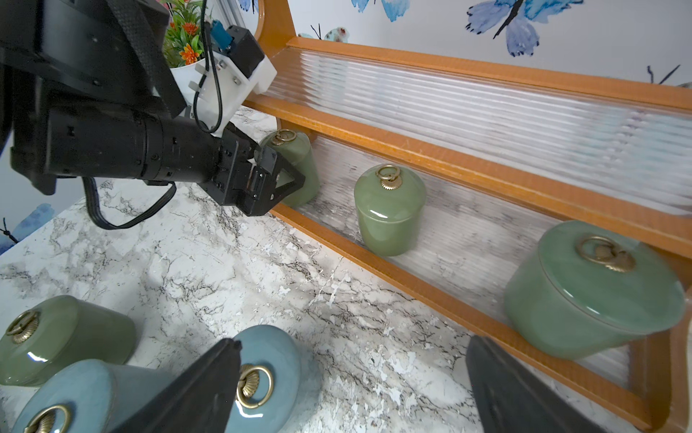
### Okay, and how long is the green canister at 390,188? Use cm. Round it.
Approximately 10 cm

